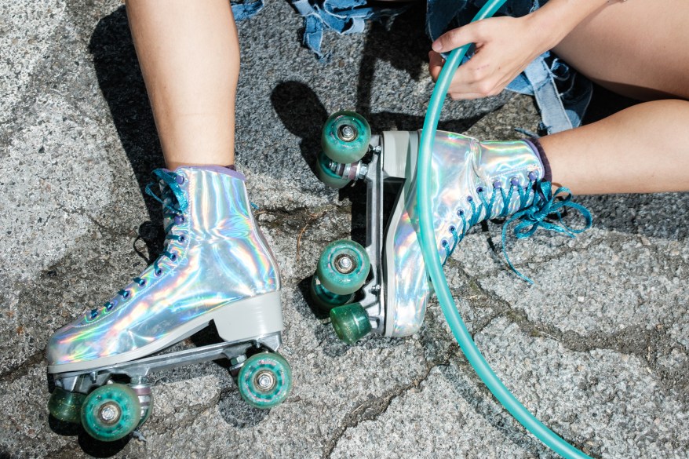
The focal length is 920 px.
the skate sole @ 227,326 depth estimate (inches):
38
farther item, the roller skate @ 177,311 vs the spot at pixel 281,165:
spot at pixel 281,165
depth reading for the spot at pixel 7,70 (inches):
45
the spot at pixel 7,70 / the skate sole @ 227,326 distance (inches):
18
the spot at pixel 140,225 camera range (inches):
43
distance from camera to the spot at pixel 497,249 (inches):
44
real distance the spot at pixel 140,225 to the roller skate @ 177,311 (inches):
6
